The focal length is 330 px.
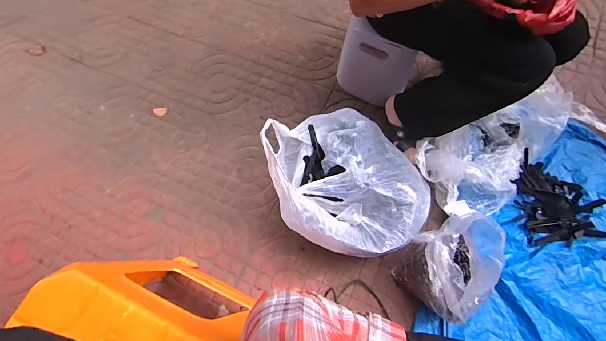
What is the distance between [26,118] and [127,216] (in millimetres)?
542

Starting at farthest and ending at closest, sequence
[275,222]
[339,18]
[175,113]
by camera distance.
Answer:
[339,18] → [175,113] → [275,222]

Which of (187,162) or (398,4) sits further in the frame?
(187,162)

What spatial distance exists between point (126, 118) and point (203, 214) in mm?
447

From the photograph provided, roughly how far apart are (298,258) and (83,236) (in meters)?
0.644

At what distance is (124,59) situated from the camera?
1230mm

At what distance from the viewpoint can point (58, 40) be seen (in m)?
1.257

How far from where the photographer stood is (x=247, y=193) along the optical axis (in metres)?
1.015

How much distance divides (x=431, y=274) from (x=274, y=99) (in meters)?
0.711

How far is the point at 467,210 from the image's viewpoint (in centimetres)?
91.1

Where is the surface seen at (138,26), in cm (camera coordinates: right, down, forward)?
(-63.2, -55.3, 128.0)

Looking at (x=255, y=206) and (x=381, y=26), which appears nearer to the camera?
(x=381, y=26)

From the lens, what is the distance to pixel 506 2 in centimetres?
69.4

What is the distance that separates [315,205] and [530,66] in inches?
21.45

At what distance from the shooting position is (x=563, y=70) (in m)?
1.162

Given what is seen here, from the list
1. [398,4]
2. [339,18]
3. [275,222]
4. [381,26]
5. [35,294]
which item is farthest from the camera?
[339,18]

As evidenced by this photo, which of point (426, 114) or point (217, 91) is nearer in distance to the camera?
point (426, 114)

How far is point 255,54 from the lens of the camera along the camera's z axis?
1.206 m

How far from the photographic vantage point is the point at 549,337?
0.856m

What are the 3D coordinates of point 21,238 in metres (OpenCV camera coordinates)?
(-0.841, 0.204, 0.995)

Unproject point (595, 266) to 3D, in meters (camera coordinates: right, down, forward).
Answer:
(0.811, 0.267, 0.922)

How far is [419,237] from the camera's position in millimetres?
762

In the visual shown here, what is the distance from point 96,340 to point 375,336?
0.359 metres
